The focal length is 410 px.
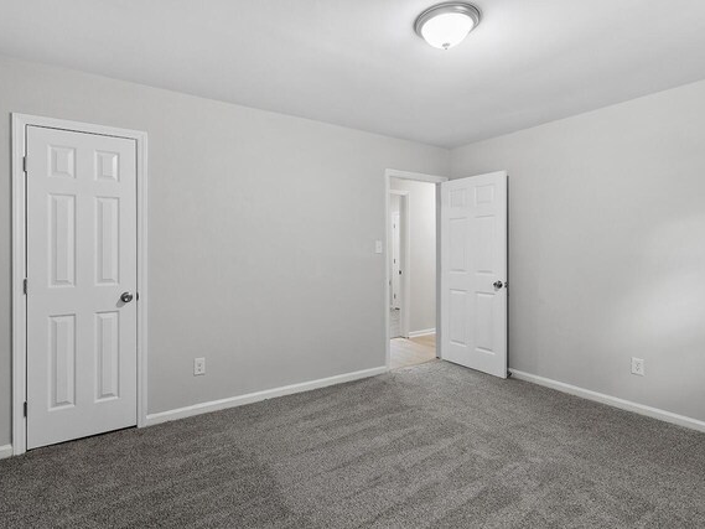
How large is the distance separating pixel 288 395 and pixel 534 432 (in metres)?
1.89

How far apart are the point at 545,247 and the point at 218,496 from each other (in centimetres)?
327

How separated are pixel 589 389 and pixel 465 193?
2.12m

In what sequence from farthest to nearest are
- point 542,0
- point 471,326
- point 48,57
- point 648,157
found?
point 471,326, point 648,157, point 48,57, point 542,0

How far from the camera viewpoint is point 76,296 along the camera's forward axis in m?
2.56

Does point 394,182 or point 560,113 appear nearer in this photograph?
point 560,113

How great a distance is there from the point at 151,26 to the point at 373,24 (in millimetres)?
1150

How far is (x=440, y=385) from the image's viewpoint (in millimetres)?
3729

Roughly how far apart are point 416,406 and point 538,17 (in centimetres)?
266

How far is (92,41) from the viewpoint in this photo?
221 cm

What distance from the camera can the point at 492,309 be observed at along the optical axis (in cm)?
402

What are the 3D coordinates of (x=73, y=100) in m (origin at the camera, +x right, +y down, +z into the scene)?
(-1.78, -1.04, 2.54)

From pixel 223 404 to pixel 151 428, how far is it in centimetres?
53

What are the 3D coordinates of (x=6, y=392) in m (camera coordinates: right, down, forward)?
(-2.06, 0.76, 2.36)

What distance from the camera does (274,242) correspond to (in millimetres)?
3386

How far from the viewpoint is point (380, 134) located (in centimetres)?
401

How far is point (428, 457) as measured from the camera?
2.41m

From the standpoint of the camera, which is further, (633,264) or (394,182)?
(394,182)

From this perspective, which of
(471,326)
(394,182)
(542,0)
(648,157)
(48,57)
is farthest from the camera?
(394,182)

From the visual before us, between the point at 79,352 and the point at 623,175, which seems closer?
the point at 79,352

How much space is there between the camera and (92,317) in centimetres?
261

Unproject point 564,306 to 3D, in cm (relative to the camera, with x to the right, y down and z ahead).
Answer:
(186, 37, 362)

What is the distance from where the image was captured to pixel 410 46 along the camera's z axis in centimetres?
230
